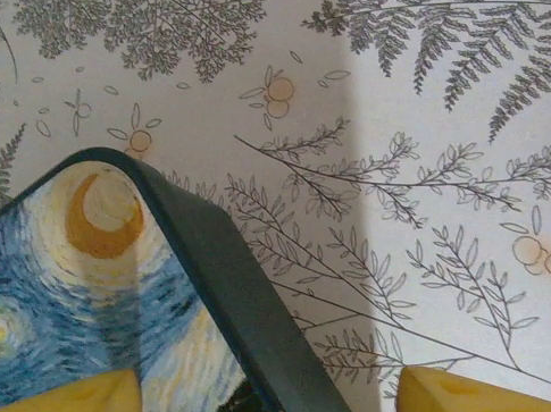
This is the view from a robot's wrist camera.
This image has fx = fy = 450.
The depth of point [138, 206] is 3.8 inches.
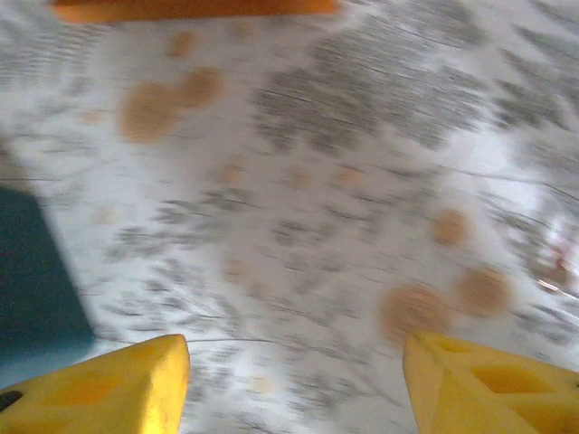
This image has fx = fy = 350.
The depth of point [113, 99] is 10.0 inches.
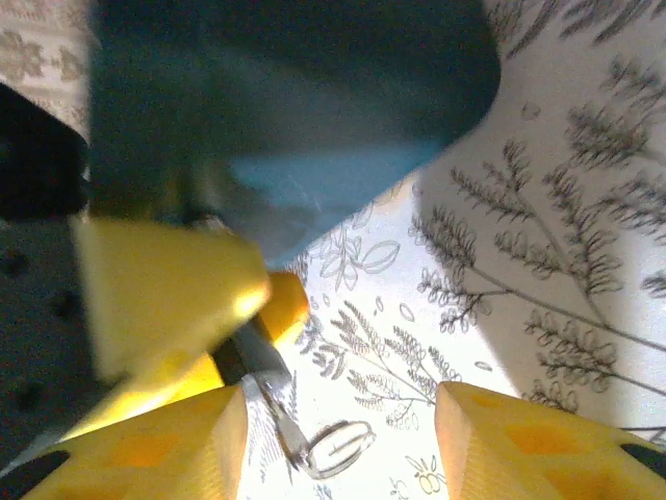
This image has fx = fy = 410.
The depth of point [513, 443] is 2.7 inches.
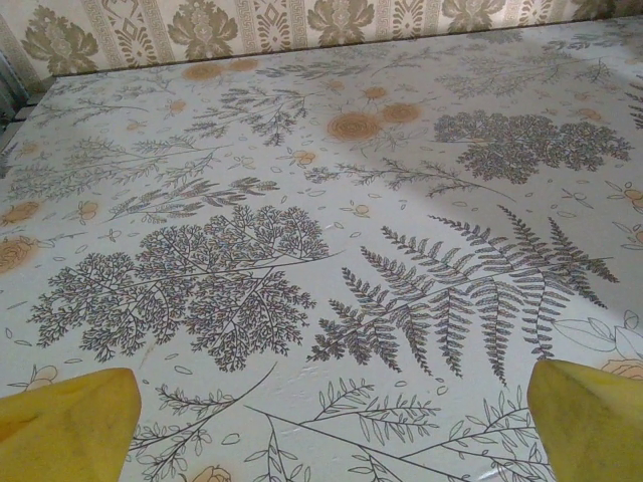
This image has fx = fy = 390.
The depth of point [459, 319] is 7.2 inches.
